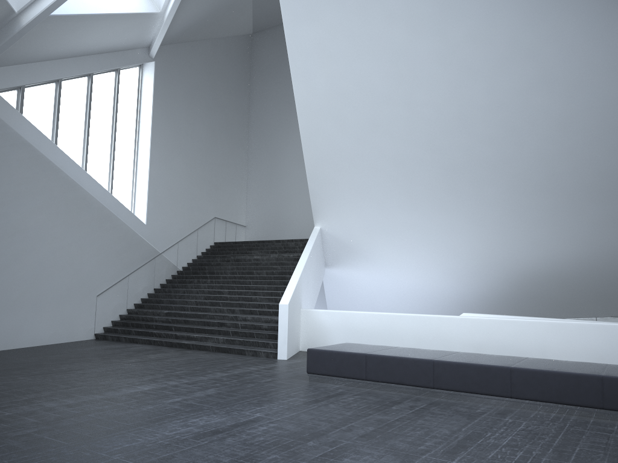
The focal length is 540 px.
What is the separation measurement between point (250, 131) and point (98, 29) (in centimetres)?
1317

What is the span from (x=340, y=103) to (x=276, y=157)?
12.8m

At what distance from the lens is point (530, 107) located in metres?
10.8

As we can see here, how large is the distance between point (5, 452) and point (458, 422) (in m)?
5.01

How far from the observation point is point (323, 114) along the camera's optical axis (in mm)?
14146

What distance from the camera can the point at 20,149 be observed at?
1328 cm

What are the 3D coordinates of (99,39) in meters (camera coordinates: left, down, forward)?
(5.90, -5.41, 15.05)

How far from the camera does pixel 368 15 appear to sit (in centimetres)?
1126

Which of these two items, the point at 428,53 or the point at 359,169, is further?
the point at 359,169

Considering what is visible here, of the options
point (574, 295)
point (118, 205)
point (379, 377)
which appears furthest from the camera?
point (118, 205)

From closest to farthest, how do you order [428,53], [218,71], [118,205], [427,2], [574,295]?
[427,2] → [428,53] → [574,295] → [118,205] → [218,71]

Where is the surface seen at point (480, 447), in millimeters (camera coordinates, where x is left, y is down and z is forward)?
(-1797, 2265, 5603)

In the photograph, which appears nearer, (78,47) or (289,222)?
(78,47)

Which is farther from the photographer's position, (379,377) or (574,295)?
(574,295)

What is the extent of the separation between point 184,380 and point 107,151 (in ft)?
35.1

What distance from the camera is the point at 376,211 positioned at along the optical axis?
52.2 feet

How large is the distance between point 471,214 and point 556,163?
288 centimetres

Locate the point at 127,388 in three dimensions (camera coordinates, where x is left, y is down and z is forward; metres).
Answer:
(2.84, 2.46, 8.37)

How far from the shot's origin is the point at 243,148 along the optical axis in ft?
87.1

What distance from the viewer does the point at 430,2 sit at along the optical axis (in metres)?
10.3

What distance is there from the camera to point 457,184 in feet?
43.9

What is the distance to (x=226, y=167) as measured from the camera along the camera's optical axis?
80.7 ft

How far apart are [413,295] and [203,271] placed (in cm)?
760
